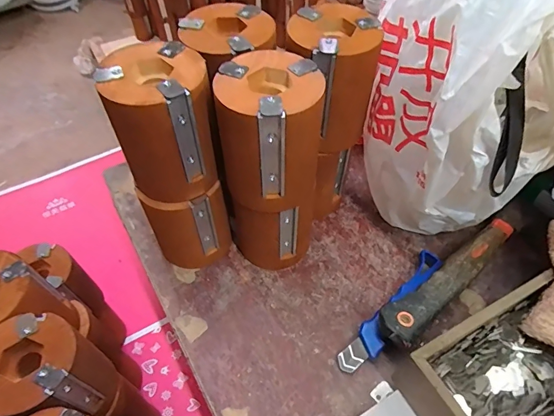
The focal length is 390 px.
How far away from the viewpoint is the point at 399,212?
1.374 ft

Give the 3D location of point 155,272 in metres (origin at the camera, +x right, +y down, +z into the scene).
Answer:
(-0.129, 0.070, 0.415)

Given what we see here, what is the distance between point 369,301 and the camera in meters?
0.393

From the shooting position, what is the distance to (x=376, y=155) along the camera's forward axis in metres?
0.392

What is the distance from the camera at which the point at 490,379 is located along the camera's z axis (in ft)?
1.031

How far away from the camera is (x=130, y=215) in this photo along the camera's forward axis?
1.524 ft

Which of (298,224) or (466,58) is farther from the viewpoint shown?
(298,224)

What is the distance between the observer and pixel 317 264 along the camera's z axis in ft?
1.383

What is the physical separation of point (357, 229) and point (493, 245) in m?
0.143

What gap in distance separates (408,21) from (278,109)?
0.134m

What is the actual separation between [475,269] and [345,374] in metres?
0.164

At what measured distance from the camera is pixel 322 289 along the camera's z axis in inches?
15.83

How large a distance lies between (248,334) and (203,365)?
0.050 meters

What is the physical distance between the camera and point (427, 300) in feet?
1.134

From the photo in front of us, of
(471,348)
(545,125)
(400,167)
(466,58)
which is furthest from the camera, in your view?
(400,167)

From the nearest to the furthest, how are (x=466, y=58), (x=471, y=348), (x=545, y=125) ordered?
1. (x=466, y=58)
2. (x=545, y=125)
3. (x=471, y=348)

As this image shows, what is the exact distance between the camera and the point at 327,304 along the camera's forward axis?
0.390m

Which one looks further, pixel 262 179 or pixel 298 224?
pixel 298 224

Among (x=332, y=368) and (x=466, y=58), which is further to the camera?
(x=332, y=368)

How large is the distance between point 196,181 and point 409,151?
18.8cm

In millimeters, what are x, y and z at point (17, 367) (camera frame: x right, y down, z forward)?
(-204, 126, 303)

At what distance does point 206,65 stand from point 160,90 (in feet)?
0.150

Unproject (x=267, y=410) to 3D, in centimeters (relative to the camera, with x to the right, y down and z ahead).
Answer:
(-0.8, 17.7, 32.8)
